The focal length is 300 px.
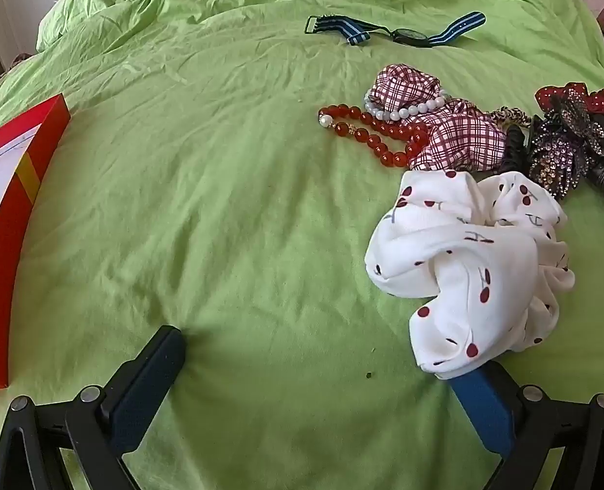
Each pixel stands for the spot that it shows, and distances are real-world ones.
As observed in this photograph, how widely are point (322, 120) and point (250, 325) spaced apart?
11.5 centimetres

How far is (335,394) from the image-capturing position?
85 mm

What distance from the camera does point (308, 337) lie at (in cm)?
9.7

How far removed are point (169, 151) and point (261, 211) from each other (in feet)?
0.24

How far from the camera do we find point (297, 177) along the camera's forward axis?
0.14 meters

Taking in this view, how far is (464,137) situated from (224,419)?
15.6cm

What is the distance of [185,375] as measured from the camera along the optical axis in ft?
0.29

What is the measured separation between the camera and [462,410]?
3.06 inches

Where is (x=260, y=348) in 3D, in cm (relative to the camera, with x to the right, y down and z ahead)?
(-1.4, 3.4, 9.5)

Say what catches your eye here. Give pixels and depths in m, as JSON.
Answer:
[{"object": "green sheet", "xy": [227, 218], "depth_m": 0.124}, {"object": "white cherry scrunchie", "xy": [466, 268], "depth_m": 0.071}]

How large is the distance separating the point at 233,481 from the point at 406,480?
5.2 cm

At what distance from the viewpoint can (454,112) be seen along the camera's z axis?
0.452 feet

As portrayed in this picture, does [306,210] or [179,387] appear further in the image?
[306,210]

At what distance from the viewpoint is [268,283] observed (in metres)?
0.11

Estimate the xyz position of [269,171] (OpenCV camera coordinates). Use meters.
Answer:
(-0.015, -0.035, 0.138)

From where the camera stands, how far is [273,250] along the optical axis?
0.12m

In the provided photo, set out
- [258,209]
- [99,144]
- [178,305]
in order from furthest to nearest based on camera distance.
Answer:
1. [99,144]
2. [258,209]
3. [178,305]

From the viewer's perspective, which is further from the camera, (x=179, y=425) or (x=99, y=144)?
(x=99, y=144)
